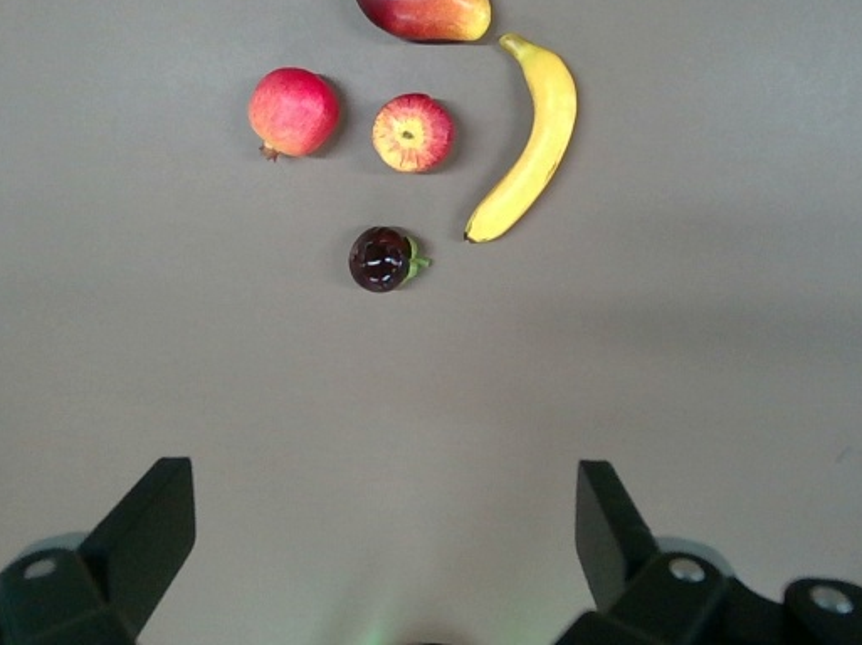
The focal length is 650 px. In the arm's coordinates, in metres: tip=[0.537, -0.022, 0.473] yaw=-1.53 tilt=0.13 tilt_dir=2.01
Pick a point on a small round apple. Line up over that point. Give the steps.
Small round apple: pixel (414, 125)
Where the gripper would land: (472, 244)
Gap right in the image ~ -0.046 m
Gap up in the image ~ 0.114 m
Image right, in the arm's axes = (cos(yaw), sin(yaw)) = (cos(-1.53), sin(-1.53)) = (0.041, -0.999)
Image up, in the arm's axes = (-sin(yaw), cos(yaw)) = (0.999, 0.041)
Move = gap right * image right + gap up * image up = -0.046 * (0.041, -0.999) + 0.114 * (0.999, 0.041) = (0.112, 0.051) m
New position = tip + move = (0.537, -0.022) + (0.112, 0.051) = (0.649, 0.029) m
Distance to move = sqrt(0.112**2 + 0.051**2) = 0.123 m
Lined up to begin with (within 0.02 m)? 0.123 >= 0.02, so no
